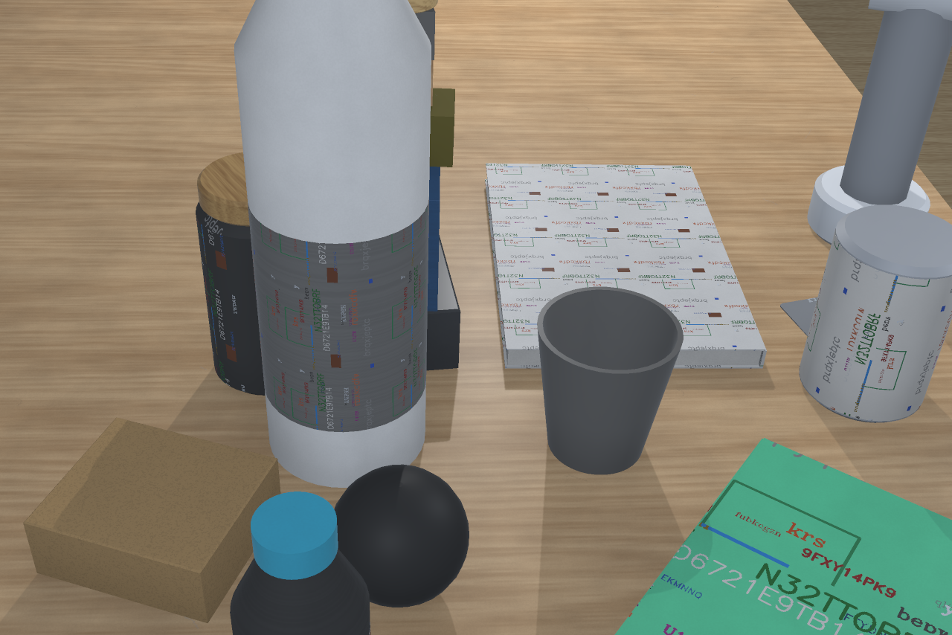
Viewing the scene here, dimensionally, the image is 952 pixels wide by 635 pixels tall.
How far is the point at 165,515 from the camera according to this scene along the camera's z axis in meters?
0.544

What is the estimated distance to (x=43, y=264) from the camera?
30.57 inches

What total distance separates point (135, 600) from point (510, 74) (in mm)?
655

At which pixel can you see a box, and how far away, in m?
(153, 518), 0.543 m

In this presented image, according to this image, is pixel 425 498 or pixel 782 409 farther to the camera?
pixel 782 409

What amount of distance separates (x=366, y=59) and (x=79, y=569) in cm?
27.7

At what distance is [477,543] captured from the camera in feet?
1.923

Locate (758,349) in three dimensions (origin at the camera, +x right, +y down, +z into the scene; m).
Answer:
(0.174, 0.020, 0.705)

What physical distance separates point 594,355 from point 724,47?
58.3cm

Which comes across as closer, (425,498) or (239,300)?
(425,498)

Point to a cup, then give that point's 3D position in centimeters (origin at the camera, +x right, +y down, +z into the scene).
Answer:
(598, 400), at (6.3, 4.3, 58.9)

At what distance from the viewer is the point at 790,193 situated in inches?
35.26

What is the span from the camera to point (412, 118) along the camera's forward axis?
50.9cm

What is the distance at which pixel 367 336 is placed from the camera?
1.833 feet

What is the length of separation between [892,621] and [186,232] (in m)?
0.533

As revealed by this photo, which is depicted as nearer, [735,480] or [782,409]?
[735,480]

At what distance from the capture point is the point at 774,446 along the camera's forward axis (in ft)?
2.013

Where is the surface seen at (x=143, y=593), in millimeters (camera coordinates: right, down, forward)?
(-157, 130, 540)

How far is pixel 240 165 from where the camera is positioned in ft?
2.056
